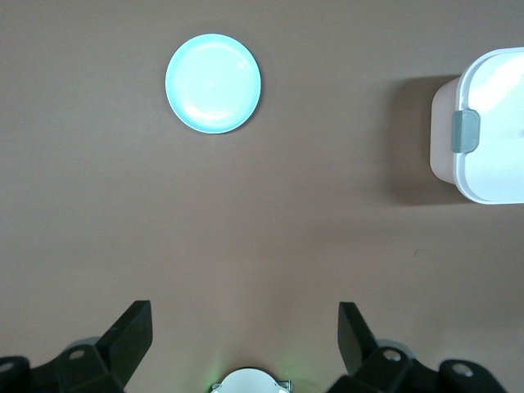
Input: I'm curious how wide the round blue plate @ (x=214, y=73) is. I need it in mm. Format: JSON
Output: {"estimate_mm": 185}
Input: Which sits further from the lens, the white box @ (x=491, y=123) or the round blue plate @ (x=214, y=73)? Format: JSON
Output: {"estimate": "round blue plate"}
